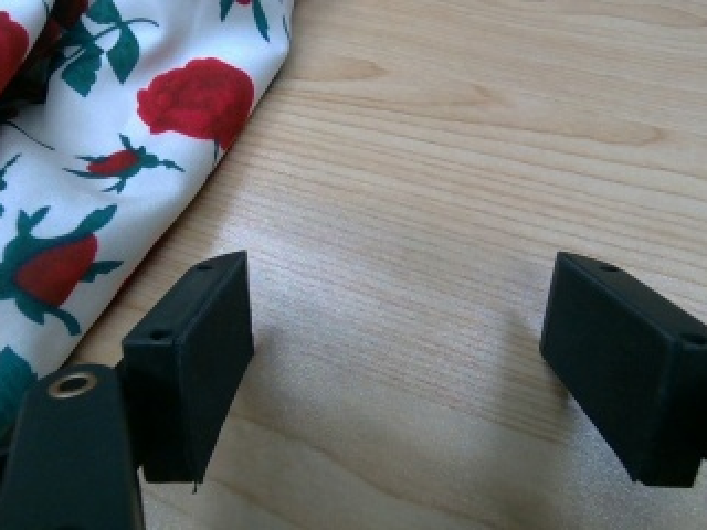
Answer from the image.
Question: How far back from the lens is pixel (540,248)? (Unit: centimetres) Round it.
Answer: About 12 centimeters

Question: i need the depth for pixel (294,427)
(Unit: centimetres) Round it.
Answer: About 10 centimeters

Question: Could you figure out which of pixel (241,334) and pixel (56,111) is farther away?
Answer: Pixel (56,111)

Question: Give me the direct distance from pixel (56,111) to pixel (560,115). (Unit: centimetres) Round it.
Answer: About 14 centimeters

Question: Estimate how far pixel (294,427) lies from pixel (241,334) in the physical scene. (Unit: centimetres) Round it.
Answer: About 3 centimeters

